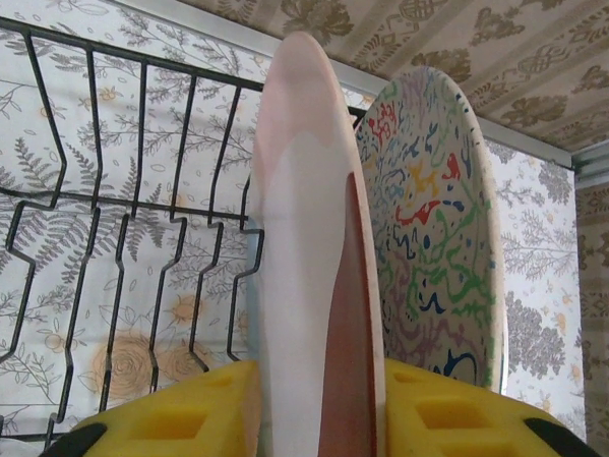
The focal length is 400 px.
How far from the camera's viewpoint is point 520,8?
32.3cm

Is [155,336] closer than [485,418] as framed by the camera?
No

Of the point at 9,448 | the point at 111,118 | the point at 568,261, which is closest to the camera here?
the point at 9,448

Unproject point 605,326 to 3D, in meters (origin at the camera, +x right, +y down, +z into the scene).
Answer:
(0.379, 0.123, 0.491)

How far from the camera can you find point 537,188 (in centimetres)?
46.9

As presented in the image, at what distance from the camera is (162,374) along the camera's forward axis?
283 millimetres

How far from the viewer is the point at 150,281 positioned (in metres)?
0.29

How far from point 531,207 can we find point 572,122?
12.0 cm

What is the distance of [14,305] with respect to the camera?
25.7 cm

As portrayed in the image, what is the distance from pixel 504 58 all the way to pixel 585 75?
8.8 centimetres

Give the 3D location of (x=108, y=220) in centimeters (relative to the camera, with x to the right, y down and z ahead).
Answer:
(-14.2, -0.6, 28.6)

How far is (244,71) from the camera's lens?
0.35 metres

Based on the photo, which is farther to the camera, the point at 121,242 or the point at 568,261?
the point at 568,261

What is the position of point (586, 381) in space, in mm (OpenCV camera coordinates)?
(359, 194, 499)

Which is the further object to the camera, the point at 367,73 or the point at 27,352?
the point at 367,73

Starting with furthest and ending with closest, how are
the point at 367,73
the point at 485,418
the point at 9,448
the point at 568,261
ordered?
1. the point at 568,261
2. the point at 367,73
3. the point at 9,448
4. the point at 485,418

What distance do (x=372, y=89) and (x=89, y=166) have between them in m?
0.27

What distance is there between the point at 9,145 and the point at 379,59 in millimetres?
330

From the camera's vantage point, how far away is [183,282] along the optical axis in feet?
0.98

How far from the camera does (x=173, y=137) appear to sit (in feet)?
1.03

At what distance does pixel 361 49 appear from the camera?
391mm

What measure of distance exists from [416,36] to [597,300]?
1.350ft

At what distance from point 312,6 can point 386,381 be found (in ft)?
1.16
